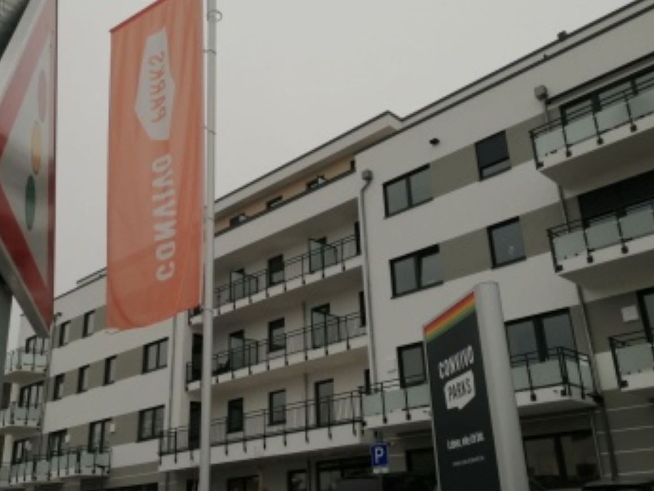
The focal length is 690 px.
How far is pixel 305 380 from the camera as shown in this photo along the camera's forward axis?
27.7m

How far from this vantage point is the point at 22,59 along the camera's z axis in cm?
224

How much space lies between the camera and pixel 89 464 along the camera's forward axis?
110 feet

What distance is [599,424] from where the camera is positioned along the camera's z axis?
699 inches

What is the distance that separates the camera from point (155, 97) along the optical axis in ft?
33.7

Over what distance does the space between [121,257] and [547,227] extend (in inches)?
559

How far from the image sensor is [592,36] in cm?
2056

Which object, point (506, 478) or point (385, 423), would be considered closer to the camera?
point (506, 478)

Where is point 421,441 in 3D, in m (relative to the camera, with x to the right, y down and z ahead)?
(2.93, 6.09, 21.47)

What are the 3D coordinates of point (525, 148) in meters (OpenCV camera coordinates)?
(6.15, -3.02, 21.44)

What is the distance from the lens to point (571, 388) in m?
17.2

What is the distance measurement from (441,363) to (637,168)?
16.2m

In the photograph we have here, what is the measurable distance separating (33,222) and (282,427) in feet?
86.1

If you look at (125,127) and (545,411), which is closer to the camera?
(125,127)

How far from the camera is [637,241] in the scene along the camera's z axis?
1722cm

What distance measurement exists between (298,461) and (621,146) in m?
16.4

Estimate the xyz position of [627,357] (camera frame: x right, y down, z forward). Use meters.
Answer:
(7.14, 2.65, 16.43)

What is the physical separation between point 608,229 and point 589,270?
3.90ft

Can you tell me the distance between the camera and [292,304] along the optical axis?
29.5m

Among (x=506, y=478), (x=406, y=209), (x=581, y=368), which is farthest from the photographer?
(x=406, y=209)

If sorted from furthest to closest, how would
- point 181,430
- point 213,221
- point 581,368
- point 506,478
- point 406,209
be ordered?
point 181,430
point 406,209
point 581,368
point 213,221
point 506,478

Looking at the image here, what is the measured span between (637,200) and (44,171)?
1884cm
